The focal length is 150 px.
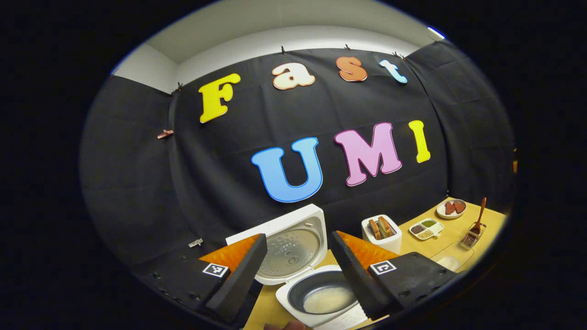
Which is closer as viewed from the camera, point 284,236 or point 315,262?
point 284,236

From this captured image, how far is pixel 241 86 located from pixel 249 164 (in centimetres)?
52.7

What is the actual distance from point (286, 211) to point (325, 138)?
45.6 cm

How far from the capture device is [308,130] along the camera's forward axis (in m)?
0.696

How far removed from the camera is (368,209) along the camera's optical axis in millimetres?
682

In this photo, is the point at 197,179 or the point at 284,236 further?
the point at 197,179

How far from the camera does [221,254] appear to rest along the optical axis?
8.9 centimetres

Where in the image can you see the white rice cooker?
(316, 293)

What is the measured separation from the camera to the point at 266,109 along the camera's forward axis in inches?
27.42

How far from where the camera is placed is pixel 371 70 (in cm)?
62.6

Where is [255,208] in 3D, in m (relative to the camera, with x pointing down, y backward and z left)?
(0.235, -0.692, 0.194)

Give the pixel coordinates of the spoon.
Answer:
(480,213)

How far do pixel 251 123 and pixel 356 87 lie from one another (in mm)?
631

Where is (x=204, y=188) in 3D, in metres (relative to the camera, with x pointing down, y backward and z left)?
(0.126, -0.678, 0.479)

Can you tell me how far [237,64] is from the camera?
0.690 metres

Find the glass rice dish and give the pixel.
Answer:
(452, 259)

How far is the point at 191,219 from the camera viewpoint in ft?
2.093

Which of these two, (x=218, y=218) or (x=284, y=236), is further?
(x=218, y=218)

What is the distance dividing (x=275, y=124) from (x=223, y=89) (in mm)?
438

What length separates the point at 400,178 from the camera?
2.161 ft
